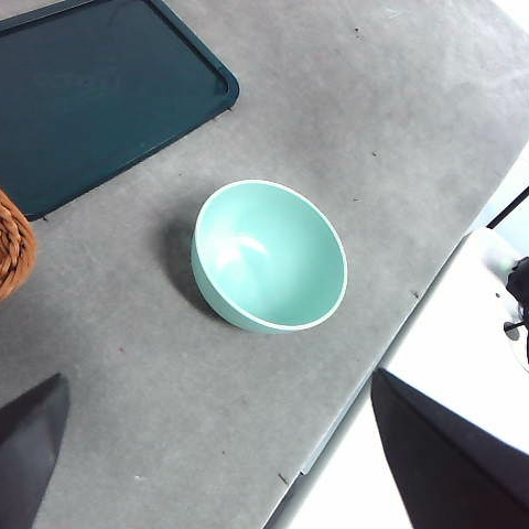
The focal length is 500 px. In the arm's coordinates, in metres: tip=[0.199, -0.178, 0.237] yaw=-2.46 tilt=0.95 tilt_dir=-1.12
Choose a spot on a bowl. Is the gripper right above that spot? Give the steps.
Bowl: at (269, 257)
Spot straight below the gripper: (112, 497)
Error right in the image ≈ 0.108 m
Error up in the image ≈ 0.185 m
Image right, in the arm's axes = (cos(yaw), sin(yaw)) = (cos(-2.46), sin(-2.46)) = (-0.777, -0.630)
Image up, in the arm's axes = (-sin(yaw), cos(yaw)) = (0.630, -0.777)
Move = error right × image right + error up × image up = 0.108 × (-0.777, -0.630) + 0.185 × (0.630, -0.777) = (0.033, -0.212) m
Goal = tip + move = (0.199, -0.178) + (0.033, -0.212) = (0.232, -0.390) m
Distance to move = √(0.033² + (-0.212)²) = 0.215 m
Lined up (within 0.02 m)? 0.215 ≥ 0.02, so no
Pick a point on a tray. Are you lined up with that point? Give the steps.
Tray: at (72, 99)
Spot straight below the gripper: (112, 497)
Error right in the image ≈ -0.069 m
Error up in the image ≈ 0.294 m
Image right, in the arm's axes = (cos(yaw), sin(yaw)) = (cos(-2.46), sin(-2.46)) = (-0.777, -0.630)
Image up, in the arm's axes = (-sin(yaw), cos(yaw)) = (0.630, -0.777)
Move = error right × image right + error up × image up = -0.069 × (-0.777, -0.630) + 0.294 × (0.630, -0.777) = (0.239, -0.185) m
Goal = tip + move = (0.199, -0.178) + (0.239, -0.185) = (0.438, -0.363) m
Distance to move = √(0.239² + (-0.185)²) = 0.302 m
Lined up (within 0.02 m)? 0.302 ≥ 0.02, so no
